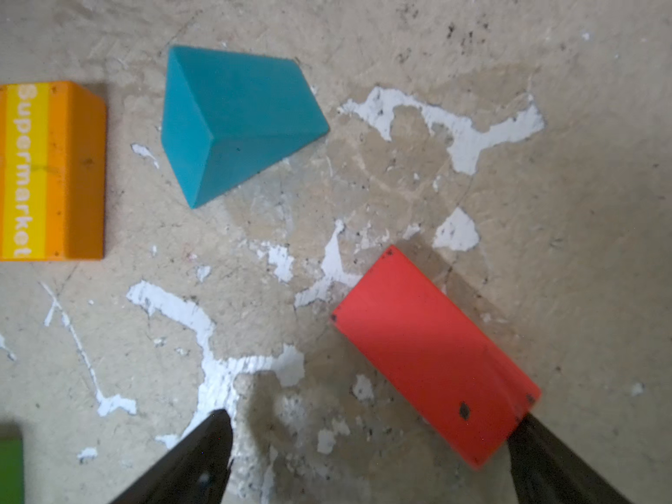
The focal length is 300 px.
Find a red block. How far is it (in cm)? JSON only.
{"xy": [471, 392], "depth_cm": 8.5}
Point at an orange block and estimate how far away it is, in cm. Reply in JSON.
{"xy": [51, 118], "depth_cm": 9.9}
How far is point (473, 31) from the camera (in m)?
0.104
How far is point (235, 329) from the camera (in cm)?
10.7
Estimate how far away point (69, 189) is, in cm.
10.0
